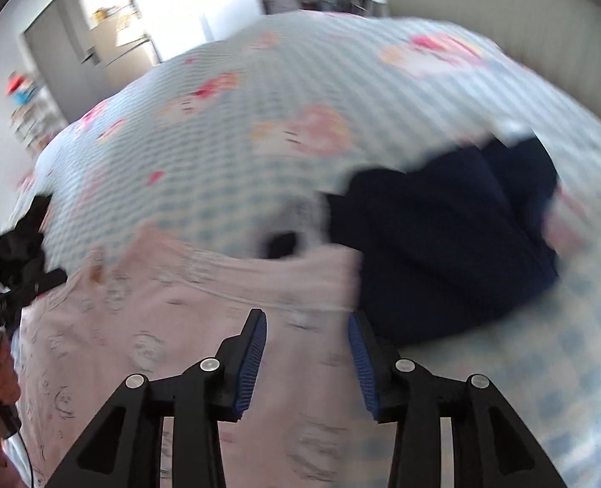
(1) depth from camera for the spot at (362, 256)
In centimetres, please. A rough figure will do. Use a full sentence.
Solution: The depth of the spot at (362, 256) is 17 centimetres.
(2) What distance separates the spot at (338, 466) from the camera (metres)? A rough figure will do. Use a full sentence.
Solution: Seen from the camera, the spot at (338, 466) lies at a depth of 0.11 metres.
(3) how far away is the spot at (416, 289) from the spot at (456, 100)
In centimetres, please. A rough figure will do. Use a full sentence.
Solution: The distance separating the spot at (456, 100) and the spot at (416, 289) is roughly 28 centimetres.
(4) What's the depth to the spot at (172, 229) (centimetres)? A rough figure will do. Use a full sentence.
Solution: Along the camera's viewing axis, the spot at (172, 229) is 27 centimetres out.
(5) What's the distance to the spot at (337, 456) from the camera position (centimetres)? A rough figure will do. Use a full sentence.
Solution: The distance from the camera to the spot at (337, 456) is 11 centimetres.
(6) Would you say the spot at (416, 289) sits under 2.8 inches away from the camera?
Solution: No
